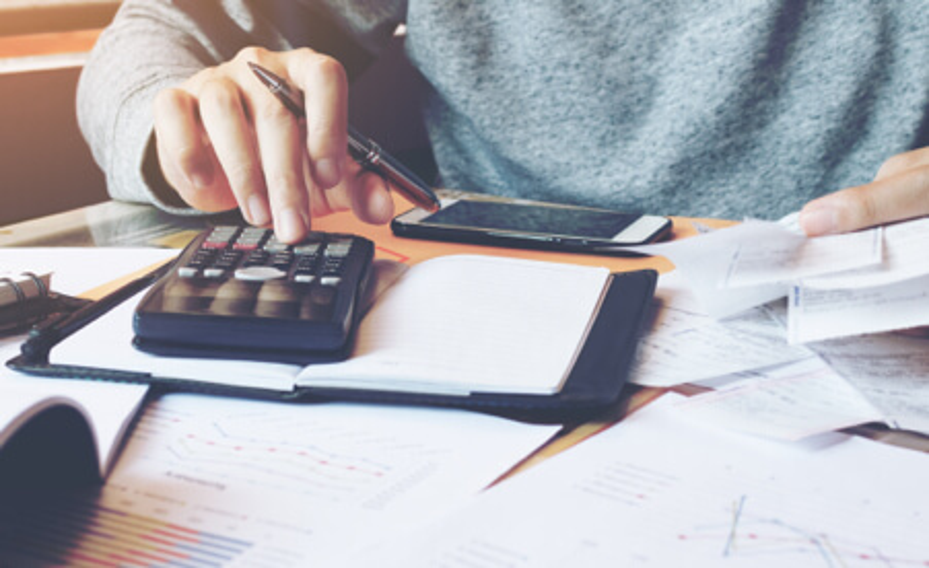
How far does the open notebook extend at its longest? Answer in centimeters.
26.1
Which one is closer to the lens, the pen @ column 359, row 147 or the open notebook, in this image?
open notebook
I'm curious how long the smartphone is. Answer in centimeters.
15.9
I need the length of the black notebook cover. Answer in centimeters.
25.7
